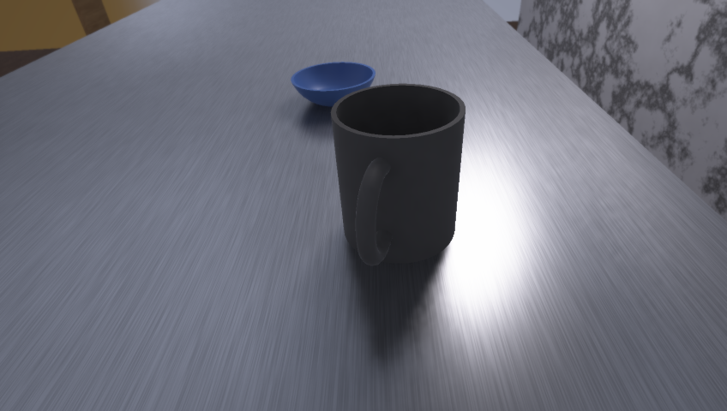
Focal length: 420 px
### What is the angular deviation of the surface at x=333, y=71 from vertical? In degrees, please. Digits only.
31

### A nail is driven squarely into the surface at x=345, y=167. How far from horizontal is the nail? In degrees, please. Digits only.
0

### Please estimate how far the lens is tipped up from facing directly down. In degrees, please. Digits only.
54

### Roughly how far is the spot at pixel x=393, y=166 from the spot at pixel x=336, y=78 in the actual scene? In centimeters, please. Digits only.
31.2

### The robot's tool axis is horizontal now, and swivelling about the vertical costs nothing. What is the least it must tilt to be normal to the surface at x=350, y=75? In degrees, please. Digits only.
37

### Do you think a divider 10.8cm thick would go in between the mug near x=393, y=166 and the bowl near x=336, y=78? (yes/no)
yes

